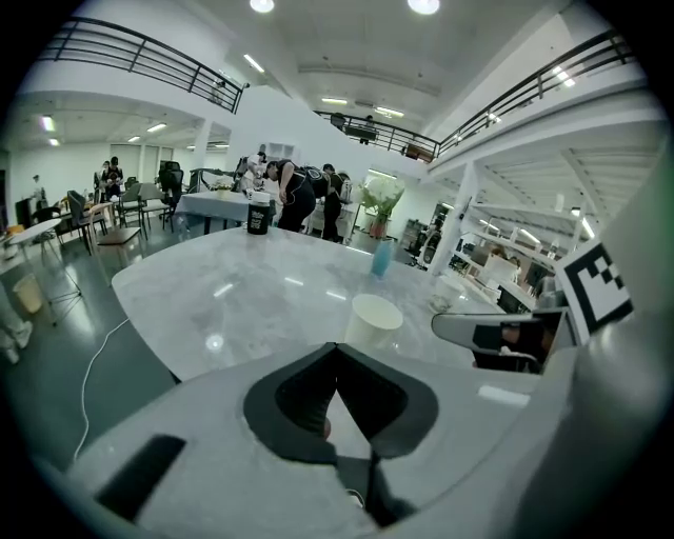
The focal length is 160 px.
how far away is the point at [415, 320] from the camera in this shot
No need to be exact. 331 mm.
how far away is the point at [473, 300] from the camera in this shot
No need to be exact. 536 mm.
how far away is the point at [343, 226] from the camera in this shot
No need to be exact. 3323 mm.
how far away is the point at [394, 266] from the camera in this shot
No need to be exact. 643 mm.
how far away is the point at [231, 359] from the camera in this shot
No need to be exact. 156 mm.
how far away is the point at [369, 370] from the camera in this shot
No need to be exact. 71 mm.
